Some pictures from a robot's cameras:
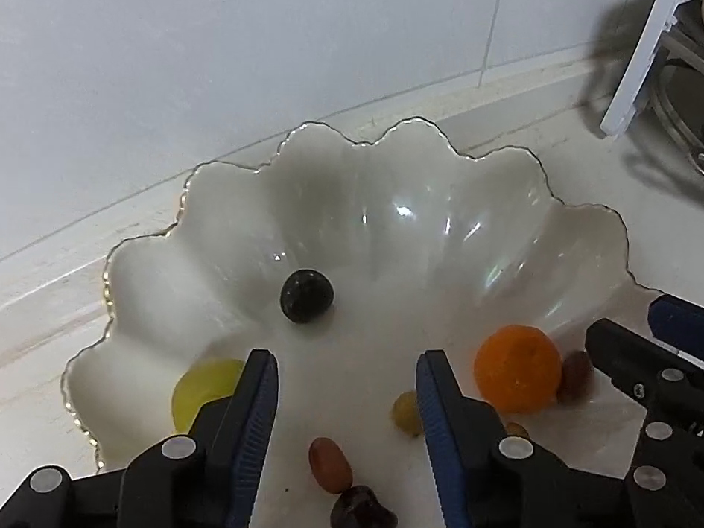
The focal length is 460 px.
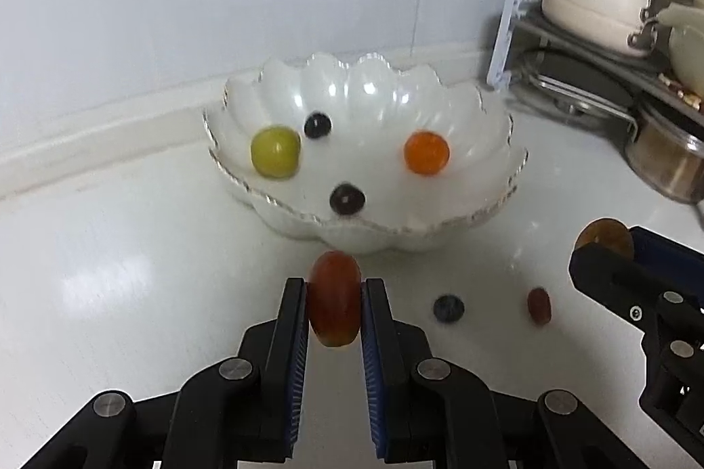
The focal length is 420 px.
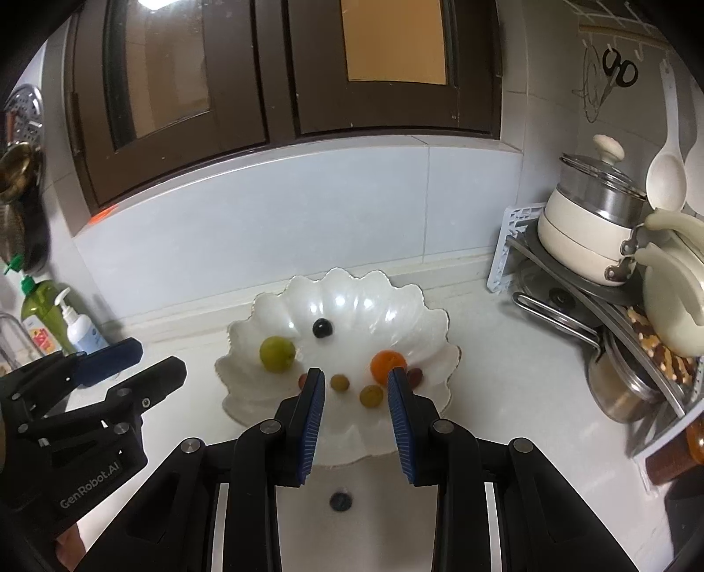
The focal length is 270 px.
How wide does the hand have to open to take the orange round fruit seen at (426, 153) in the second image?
~4.5 centimeters

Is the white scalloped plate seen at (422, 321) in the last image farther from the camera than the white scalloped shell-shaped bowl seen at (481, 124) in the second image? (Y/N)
N

